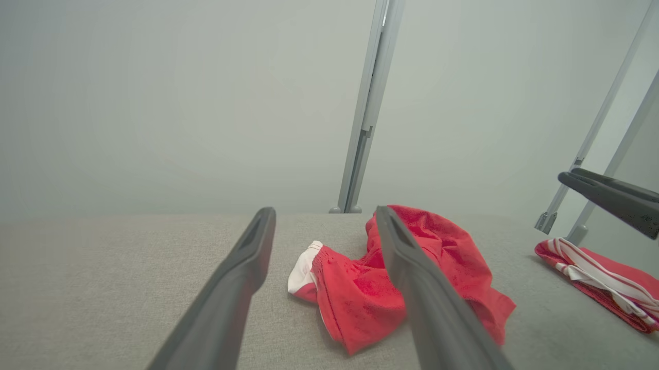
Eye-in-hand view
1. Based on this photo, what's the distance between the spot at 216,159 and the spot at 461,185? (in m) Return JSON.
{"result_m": 0.828}
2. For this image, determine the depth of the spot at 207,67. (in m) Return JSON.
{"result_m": 0.546}
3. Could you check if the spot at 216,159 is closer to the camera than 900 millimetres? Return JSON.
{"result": true}
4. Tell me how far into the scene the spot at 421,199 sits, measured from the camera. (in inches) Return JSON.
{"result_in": 35.8}
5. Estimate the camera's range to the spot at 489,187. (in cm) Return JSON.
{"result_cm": 97.6}
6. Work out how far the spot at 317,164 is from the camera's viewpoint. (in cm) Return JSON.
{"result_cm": 72.8}
